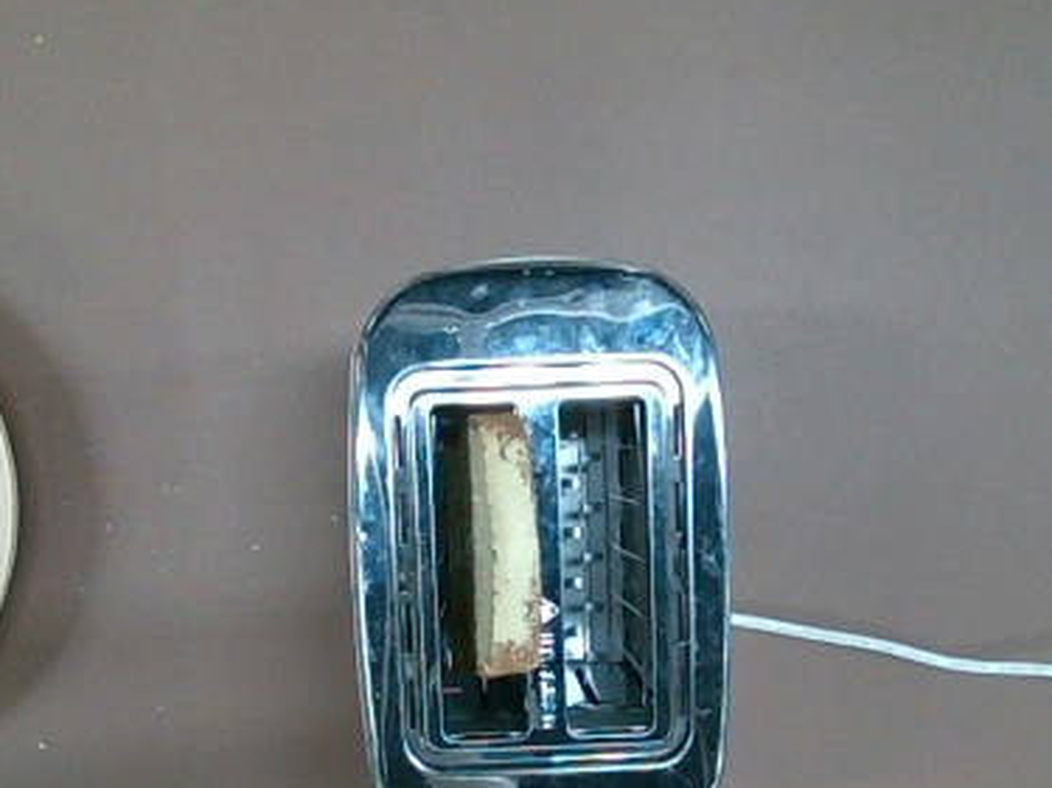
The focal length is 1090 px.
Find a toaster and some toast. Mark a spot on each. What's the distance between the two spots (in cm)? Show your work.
Toaster: at (537, 329), depth ~ 43.5 cm
Toast: at (495, 542), depth ~ 44.0 cm
Gap in the image plane ~ 8.7 cm
Depth gap = 44.0 - 43.5 = 0.5 cm
Total distance = sqrt(gap in the image plane**2 + depth gap**2) = sqrt(8.7**2 + 0.5**2) = 8.7 cm
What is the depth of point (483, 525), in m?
0.44
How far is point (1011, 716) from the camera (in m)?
0.63
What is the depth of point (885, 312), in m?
0.61
